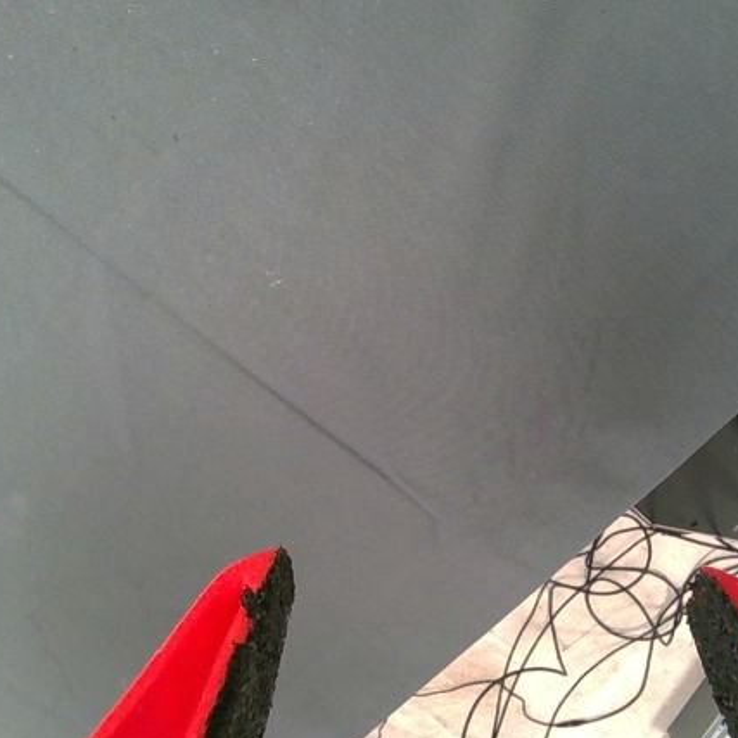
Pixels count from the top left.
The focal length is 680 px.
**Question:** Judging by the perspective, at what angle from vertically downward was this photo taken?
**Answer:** Approx. 20 degrees

